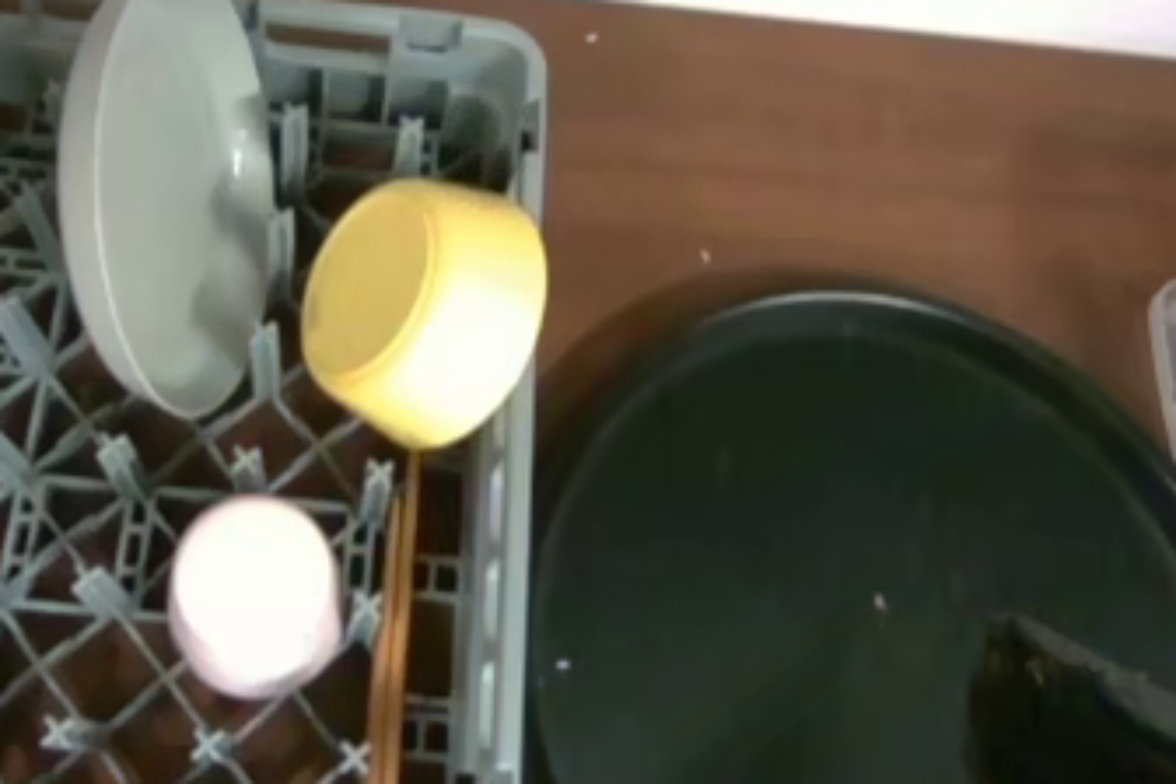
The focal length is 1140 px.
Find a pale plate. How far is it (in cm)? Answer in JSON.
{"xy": [169, 180], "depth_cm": 48.0}
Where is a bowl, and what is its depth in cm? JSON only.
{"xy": [425, 309], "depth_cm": 44.8}
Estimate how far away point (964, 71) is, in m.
0.682
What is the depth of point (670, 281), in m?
0.604
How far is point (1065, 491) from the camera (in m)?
0.571
